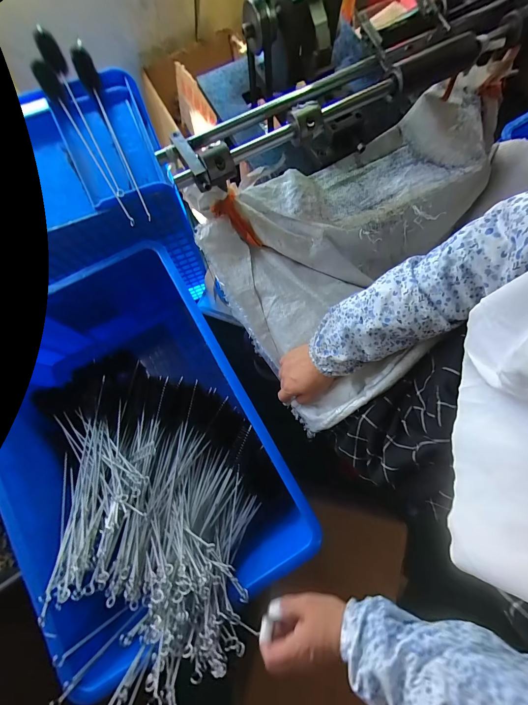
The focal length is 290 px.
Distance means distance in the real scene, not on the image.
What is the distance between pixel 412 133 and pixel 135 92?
19.63 inches

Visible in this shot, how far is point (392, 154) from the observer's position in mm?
477

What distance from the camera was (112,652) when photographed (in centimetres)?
43.9

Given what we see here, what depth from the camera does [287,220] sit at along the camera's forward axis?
421mm

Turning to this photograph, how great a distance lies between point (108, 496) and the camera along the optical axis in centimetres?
47.8

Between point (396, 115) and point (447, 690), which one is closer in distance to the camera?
point (447, 690)

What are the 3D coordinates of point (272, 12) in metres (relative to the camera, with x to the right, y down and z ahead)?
(0.012, -0.459, 0.389)

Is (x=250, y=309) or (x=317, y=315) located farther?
(x=250, y=309)

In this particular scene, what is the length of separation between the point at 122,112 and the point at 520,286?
2.194 feet

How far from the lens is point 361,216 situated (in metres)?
0.426

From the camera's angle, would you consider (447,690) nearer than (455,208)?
Yes

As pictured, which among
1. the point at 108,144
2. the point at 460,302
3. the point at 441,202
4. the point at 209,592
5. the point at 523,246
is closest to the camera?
the point at 523,246

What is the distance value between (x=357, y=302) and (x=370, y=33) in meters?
0.352

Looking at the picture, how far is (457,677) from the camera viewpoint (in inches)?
9.93

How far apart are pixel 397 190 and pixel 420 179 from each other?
44 mm

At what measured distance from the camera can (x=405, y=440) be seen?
35.9cm

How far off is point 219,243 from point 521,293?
0.365 metres

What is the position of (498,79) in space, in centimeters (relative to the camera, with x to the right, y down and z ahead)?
(36.5, -42.5, 44.8)

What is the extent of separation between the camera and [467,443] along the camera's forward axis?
0.209 m

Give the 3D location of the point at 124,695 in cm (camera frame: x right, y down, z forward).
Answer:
(-17.1, 42.0, 35.3)

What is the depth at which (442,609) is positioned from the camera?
759mm

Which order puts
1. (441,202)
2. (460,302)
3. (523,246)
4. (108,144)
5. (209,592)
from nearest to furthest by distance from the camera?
1. (523,246)
2. (460,302)
3. (209,592)
4. (441,202)
5. (108,144)

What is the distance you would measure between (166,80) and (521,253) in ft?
3.705
